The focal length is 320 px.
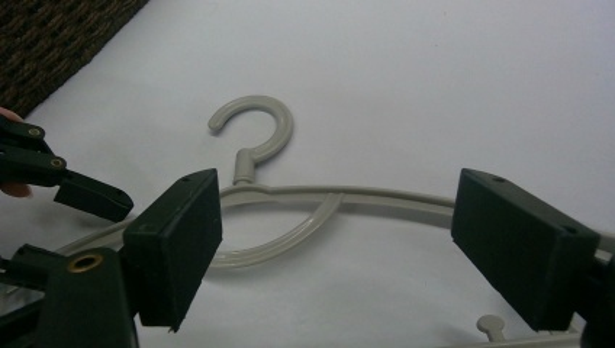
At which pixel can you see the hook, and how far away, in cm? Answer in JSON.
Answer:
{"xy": [283, 125], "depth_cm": 23.4}

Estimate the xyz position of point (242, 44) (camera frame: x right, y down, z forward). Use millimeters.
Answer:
(-59, -119, 289)

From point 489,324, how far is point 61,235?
0.275 meters

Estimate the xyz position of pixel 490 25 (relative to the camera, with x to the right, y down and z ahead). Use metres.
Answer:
(0.145, -0.117, 0.247)

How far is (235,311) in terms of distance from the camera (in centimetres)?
17.7

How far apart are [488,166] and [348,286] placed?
0.113 metres

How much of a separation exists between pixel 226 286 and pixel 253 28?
233 millimetres

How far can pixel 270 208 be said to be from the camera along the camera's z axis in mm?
204

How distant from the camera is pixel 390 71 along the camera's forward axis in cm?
24.2

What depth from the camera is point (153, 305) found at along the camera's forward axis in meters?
0.068

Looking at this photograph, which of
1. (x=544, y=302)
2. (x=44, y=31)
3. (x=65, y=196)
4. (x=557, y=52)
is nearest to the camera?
(x=544, y=302)

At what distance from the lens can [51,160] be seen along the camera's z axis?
7.00 inches

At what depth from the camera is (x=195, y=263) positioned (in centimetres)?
7.8

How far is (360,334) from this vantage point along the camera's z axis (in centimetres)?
16.1

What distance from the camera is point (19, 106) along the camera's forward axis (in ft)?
0.929

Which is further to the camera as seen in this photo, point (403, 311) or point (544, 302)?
point (403, 311)

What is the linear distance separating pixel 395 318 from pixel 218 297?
99 mm
